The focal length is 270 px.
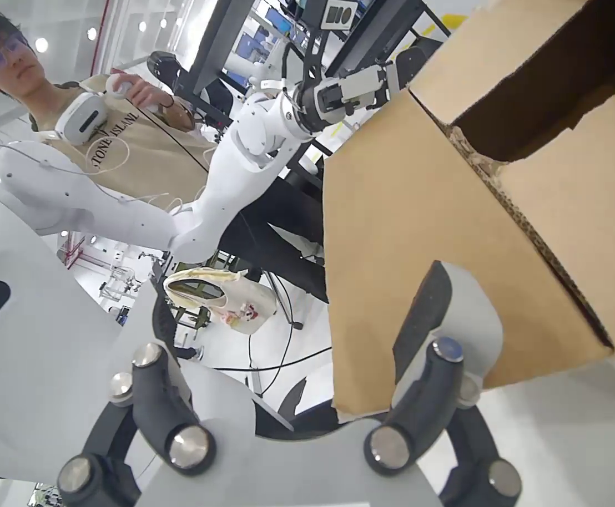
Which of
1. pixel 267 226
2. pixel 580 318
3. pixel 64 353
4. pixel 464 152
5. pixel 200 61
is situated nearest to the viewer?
pixel 580 318

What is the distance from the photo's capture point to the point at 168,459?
2.13 inches

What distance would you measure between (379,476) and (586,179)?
0.15 meters

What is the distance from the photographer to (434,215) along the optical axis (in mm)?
171

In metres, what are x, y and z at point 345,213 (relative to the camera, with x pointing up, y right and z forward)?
(0.034, 0.033, 0.245)

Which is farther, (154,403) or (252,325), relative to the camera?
(252,325)

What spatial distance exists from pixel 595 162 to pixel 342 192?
182 mm

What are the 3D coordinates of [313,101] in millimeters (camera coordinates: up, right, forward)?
(198, 6, 349)

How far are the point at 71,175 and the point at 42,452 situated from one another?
1.213 ft

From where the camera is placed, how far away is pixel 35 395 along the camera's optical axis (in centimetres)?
26.1

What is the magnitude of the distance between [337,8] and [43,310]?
0.49 metres

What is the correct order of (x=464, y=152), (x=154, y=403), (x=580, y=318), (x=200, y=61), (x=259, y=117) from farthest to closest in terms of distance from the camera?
(x=200, y=61)
(x=259, y=117)
(x=464, y=152)
(x=580, y=318)
(x=154, y=403)

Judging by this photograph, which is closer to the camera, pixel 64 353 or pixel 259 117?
pixel 64 353

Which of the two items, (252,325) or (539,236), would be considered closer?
(539,236)

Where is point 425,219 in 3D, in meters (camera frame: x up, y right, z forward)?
(0.020, 0.076, 0.174)

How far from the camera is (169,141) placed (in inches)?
30.29

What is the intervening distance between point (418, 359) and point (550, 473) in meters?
0.23

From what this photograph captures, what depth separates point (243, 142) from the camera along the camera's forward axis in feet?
1.46

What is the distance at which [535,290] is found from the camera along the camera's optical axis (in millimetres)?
111

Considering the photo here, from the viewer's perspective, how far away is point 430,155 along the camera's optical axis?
7.81 inches

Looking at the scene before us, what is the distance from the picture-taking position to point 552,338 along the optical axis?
99 millimetres

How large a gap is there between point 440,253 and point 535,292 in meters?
0.05

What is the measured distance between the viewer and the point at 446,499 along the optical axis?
6.6 cm
